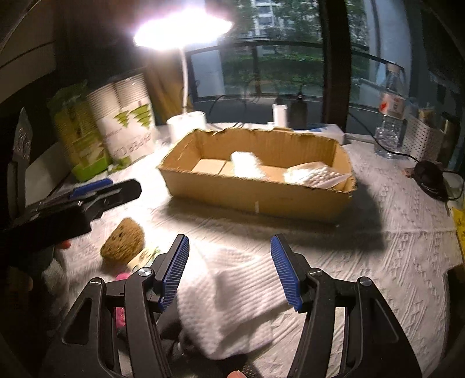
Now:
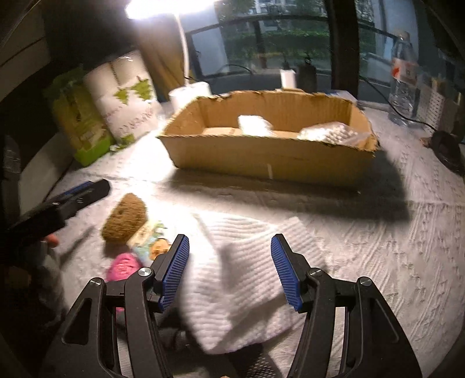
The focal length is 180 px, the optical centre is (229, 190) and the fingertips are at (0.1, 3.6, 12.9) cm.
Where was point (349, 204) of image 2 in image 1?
[327, 237]
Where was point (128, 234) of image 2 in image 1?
[127, 256]
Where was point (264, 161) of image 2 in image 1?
[252, 198]
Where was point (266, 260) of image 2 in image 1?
[250, 285]
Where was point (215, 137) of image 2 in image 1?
[210, 176]
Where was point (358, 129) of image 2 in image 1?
[340, 169]
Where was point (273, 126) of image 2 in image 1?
[263, 162]
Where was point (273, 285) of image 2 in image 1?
[257, 305]
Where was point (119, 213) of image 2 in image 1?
[119, 236]
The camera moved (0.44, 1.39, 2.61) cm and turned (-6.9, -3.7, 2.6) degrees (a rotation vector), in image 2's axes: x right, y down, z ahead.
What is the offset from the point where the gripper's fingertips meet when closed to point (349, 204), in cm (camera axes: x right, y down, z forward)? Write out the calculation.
Match in image 1: (327, 237)
Lens distortion: too large to triangulate
Estimated depth ~ 16.6 cm
Right of the camera ~ 13.2 cm
Down from the camera ~ 1.6 cm
Offset = (right, down, depth) - fingertips = (13.2, 1.6, 16.6) - (0.1, 3.6, 12.9) = (13.1, -2.0, 3.7) cm
Between the fingers? no
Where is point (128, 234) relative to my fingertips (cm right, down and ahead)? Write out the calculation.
Match in image 1: (127, 256)
Lens distortion: too large to triangulate
Estimated depth ~ 17.5 cm
Right of the camera ~ -11.5 cm
Down from the camera ~ 5.0 cm
Offset = (right, down, depth) - fingertips = (-11.5, 5.0, 17.5) - (0.1, 3.6, 12.9) = (-11.6, 1.4, 4.6) cm
Between the fingers? no
